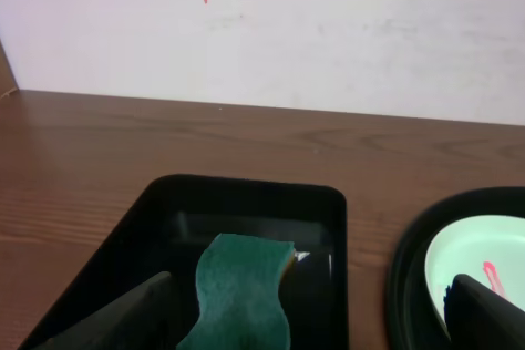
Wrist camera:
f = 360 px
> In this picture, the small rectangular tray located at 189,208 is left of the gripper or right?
The small rectangular tray located at 189,208? left.
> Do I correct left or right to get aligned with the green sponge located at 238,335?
Left, as far as I can tell.
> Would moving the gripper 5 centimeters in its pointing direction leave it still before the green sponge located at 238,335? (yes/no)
Yes.
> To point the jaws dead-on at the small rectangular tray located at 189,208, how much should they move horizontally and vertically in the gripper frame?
Move 12.6 centimeters left and 12.8 centimeters down.
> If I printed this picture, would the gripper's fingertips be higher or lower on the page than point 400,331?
The gripper's fingertips are higher in the picture.
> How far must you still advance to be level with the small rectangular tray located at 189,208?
Roughly 23.8 centimeters.
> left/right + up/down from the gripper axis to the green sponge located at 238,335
Move the gripper 4.7 centimeters left and 12.2 centimeters down.
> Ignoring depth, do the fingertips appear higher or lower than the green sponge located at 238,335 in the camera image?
The fingertips are higher in the camera image.
